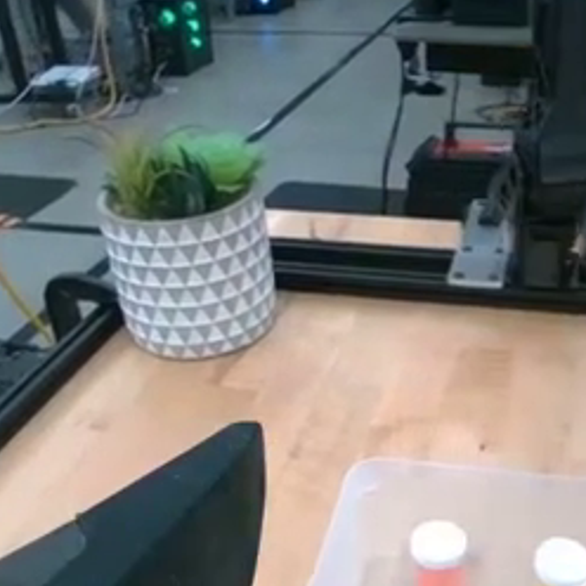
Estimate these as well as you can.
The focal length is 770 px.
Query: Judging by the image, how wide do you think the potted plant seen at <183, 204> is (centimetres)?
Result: 12.6 centimetres
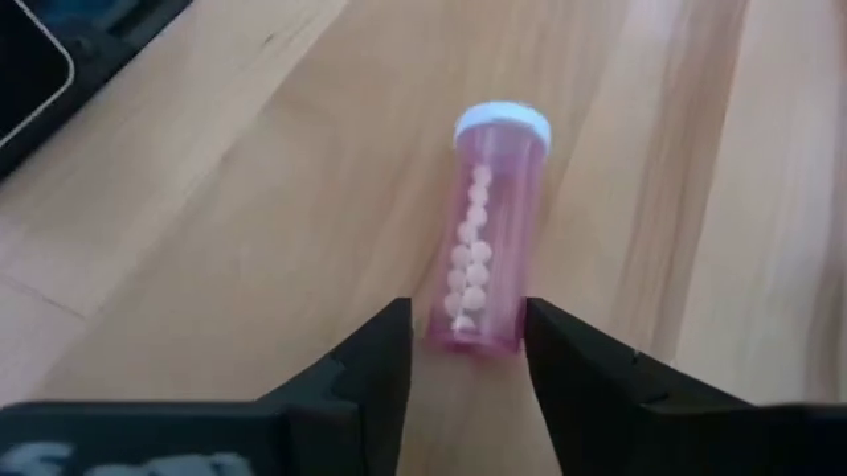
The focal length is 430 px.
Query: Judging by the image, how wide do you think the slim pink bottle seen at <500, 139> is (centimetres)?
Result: 2.1 centimetres
